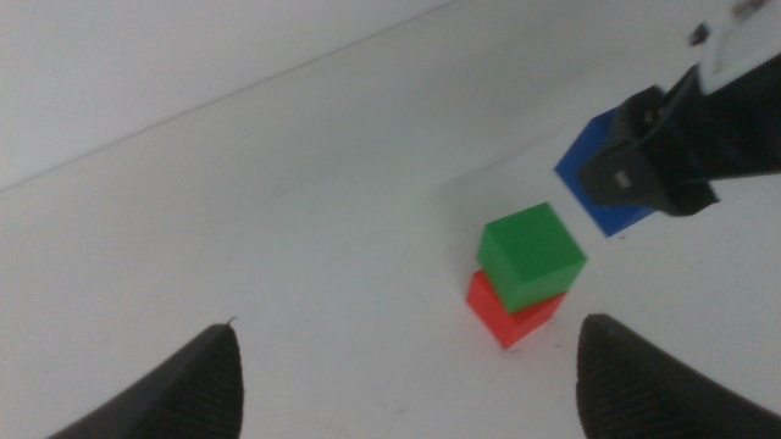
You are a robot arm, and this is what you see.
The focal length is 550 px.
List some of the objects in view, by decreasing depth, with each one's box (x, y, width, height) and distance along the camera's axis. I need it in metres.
1. red cube: [467, 269, 99, 80], 0.417 m
2. green cube: [477, 202, 110, 110], 0.368 m

